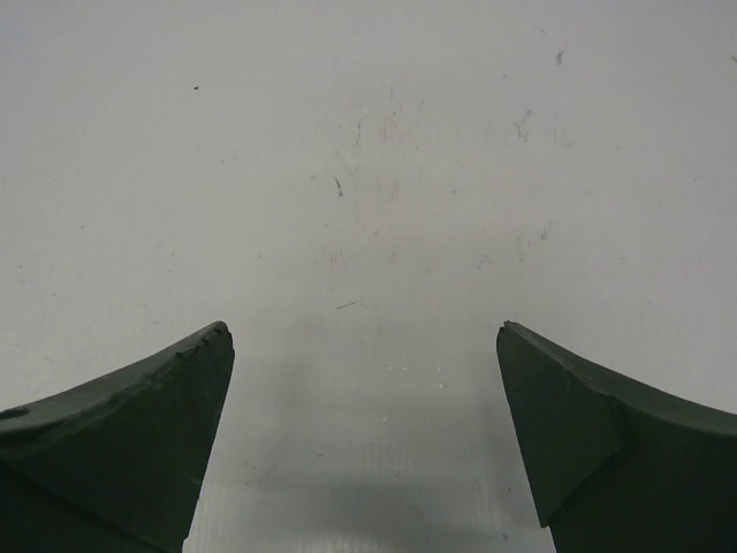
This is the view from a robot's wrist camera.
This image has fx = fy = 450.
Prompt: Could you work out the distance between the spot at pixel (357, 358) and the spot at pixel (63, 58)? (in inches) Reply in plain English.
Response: 13.1 inches or so.

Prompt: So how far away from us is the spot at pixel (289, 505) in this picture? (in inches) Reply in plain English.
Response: The spot at pixel (289, 505) sits about 6.7 inches away.

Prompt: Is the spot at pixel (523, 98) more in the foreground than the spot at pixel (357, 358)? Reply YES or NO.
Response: NO.

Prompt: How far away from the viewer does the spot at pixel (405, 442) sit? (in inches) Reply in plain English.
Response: Roughly 6.9 inches from the viewpoint.

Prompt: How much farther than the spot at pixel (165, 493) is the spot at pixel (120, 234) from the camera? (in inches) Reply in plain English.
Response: Roughly 5.8 inches farther from the camera.

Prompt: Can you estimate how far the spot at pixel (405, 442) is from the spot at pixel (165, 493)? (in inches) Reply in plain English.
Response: ~3.9 inches

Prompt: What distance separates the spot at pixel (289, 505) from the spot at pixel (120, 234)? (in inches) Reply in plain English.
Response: I get 6.8 inches.

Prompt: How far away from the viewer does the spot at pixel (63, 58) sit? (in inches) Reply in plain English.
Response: Close to 13.2 inches.

